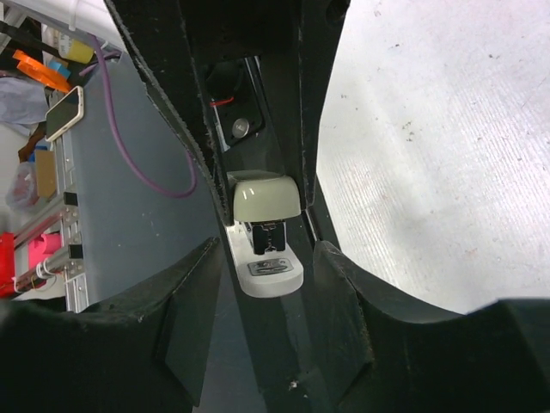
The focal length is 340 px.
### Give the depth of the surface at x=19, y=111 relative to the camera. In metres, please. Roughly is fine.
2.13 m

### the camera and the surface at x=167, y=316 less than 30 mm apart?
No

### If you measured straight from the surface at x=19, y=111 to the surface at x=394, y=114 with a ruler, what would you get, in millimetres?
2522 mm

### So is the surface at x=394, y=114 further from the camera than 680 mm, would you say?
No

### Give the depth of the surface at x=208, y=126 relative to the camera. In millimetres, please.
120 mm

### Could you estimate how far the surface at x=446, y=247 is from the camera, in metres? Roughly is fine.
0.33 m

